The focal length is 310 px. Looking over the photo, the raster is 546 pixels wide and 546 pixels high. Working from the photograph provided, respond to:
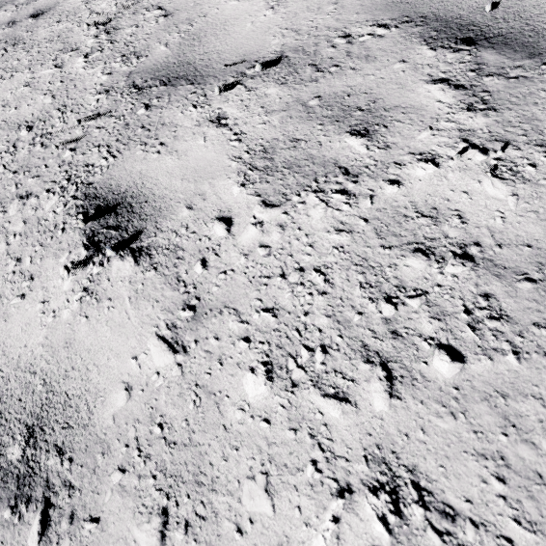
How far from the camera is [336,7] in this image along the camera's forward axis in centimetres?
185

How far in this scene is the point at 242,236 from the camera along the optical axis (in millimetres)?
1253

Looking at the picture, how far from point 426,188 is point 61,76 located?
9.80ft

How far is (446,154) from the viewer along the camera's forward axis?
114 centimetres

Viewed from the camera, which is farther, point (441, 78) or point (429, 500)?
point (441, 78)

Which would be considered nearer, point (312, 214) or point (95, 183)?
point (312, 214)

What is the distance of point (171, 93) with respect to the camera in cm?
195

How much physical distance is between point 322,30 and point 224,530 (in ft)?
7.65

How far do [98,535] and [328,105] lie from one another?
1.80 metres

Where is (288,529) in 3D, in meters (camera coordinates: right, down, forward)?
(0.04, 0.63, 0.77)

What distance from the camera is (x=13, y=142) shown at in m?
2.19

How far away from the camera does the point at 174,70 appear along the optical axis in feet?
6.80

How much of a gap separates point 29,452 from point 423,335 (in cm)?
131

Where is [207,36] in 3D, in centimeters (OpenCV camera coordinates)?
(-45, -166, 216)

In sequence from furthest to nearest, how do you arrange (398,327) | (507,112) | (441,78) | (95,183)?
1. (95,183)
2. (441,78)
3. (507,112)
4. (398,327)

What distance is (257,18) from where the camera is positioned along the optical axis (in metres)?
2.07

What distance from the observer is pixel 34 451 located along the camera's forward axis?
1050 mm

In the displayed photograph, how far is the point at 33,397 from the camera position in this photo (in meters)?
1.15

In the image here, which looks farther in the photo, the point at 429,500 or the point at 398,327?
the point at 398,327

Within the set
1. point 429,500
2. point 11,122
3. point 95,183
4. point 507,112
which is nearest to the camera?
point 429,500

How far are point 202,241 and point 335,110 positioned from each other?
877 mm

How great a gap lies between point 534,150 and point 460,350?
792 millimetres

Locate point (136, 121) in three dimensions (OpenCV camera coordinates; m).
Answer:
(-0.83, -0.93, 1.91)
